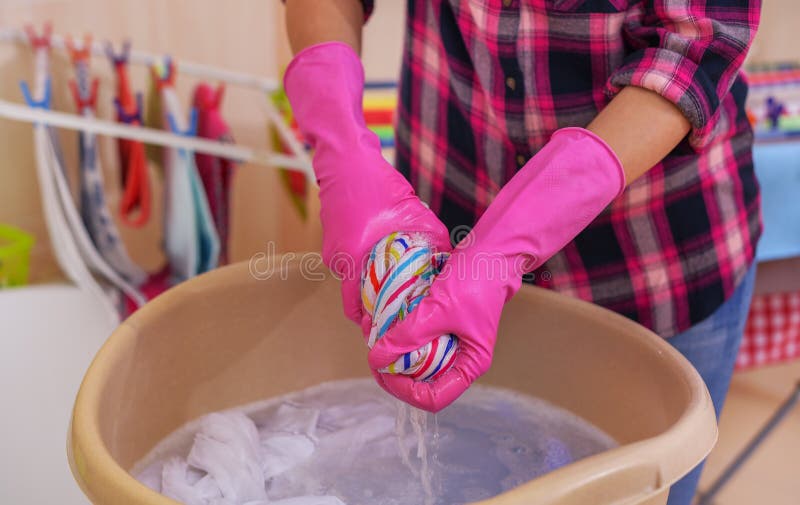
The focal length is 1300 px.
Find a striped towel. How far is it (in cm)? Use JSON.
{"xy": [401, 296], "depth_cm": 99.5}
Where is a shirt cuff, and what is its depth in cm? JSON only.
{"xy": [673, 88], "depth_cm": 100.4}
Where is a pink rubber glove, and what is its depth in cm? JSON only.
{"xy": [501, 262], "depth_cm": 99.9}
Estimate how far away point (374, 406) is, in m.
1.195
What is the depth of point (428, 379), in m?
0.992
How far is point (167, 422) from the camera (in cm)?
111.2
